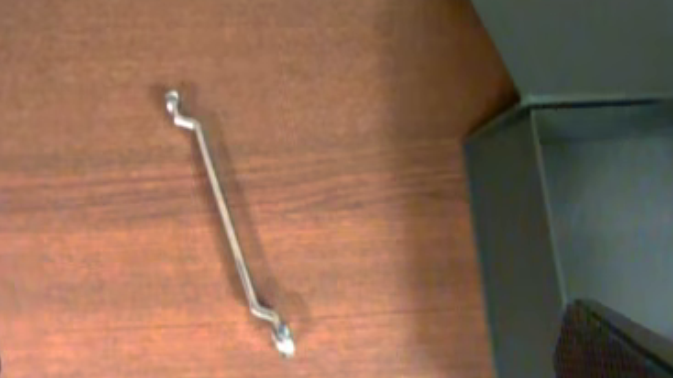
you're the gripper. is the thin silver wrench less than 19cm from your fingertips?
no
